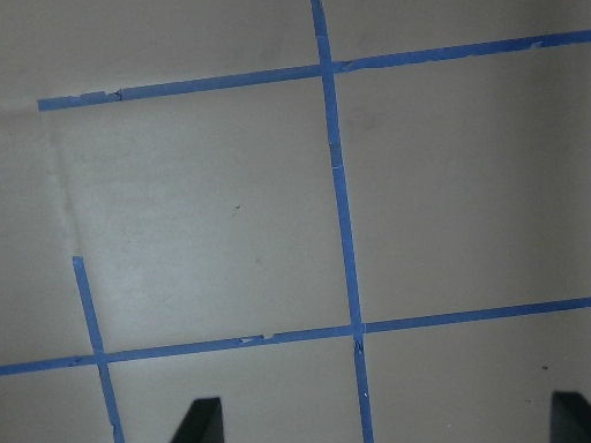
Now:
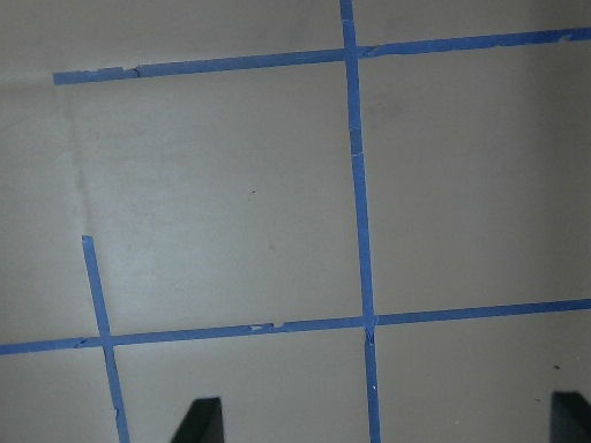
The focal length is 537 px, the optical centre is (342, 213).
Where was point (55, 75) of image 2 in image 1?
[40, 102]
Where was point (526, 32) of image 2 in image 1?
[498, 41]
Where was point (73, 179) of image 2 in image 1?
[61, 202]
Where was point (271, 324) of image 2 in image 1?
[262, 336]
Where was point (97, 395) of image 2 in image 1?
[94, 411]
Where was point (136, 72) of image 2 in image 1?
[118, 95]
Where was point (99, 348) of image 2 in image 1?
[94, 366]
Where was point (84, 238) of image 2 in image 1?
[75, 258]
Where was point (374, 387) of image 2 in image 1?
[365, 394]
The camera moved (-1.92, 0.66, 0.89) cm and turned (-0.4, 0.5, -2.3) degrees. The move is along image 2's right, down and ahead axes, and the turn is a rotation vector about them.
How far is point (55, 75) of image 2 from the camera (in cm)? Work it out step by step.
Same point in image 1: (40, 102)
Lens distortion: small
Corrected for the turn = (40, 102) rotated by (0.4, -0.5, 2.3) degrees = (38, 85)
Disparity in x = 38 - 55 = -17 px
Pixels from centre = 38 - 342 = -304 px
Depth = (focal length · move right - pixels from centre · move ahead) / disparity = (537 · (-1.92) - (-304) · 0.89) / (-17) = (-1031.04 - (-270.56)) / (-17) = -760.48 / (-17) = 44.7 cm
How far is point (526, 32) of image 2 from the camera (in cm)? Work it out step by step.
Same point in image 1: (498, 41)
Lens distortion: small
Corrected for the turn = (498, 41) rotated by (0.4, -0.5, 2.3) degrees = (500, 44)
Disparity in x = 500 - 526 = -26 px
Pixels from centre = 500 - 342 = 158 px
Depth = (focal length · move right - pixels from centre · move ahead) / disparity = (537 · (-1.92) - 158 · 0.89) / (-26) = (-1031.04 - 140.62) / (-26) = -1171.66 / (-26) = 45.1 cm
